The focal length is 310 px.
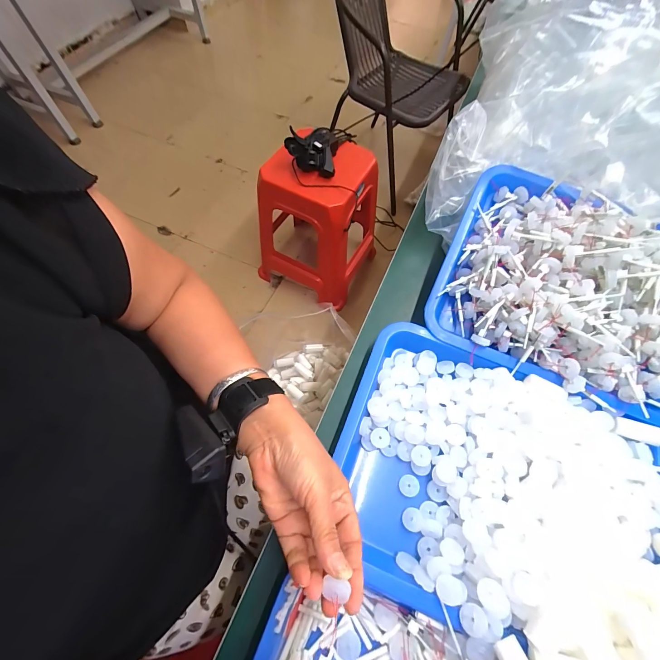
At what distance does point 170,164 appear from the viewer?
67.10 inches

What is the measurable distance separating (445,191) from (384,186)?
3.792 ft

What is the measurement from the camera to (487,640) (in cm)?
24.8

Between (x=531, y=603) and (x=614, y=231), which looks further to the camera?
(x=614, y=231)

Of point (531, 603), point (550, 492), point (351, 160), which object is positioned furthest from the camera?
point (351, 160)

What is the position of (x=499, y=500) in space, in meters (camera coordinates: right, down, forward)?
(0.166, 0.167, 0.303)

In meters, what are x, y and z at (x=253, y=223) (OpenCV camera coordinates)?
(-0.425, -0.588, 1.710)

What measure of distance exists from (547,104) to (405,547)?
52.3 centimetres

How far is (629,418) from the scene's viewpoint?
33.4 cm

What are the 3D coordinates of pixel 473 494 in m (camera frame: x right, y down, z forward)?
(0.141, 0.162, 0.305)

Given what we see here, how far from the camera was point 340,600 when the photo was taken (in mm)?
219

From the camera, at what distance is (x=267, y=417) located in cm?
27.3

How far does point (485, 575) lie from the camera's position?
262mm

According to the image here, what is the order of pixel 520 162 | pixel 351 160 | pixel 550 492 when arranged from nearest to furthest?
1. pixel 550 492
2. pixel 520 162
3. pixel 351 160

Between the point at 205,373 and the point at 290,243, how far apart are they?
1.34 meters

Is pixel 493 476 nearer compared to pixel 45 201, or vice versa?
pixel 45 201

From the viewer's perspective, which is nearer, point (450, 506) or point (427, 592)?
point (427, 592)

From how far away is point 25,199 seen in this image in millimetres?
169

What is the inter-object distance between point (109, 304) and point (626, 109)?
595 millimetres

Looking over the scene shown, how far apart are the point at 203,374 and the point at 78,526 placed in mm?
135

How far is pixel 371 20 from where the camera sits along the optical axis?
1.34m

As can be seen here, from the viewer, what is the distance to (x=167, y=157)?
169.0 cm

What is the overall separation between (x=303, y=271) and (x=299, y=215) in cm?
23.5
